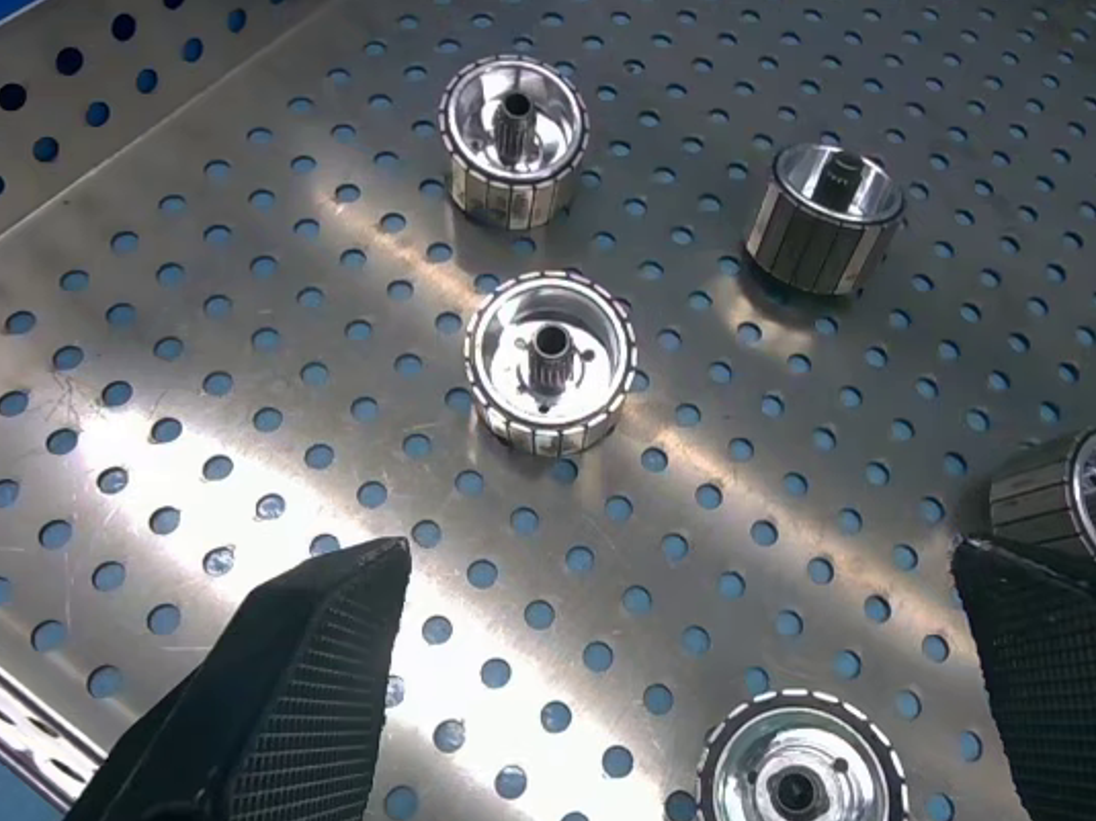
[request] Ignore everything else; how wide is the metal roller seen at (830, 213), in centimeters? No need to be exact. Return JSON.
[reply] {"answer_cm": 3}
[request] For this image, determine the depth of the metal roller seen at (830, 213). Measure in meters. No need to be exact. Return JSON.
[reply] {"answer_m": 0.21}
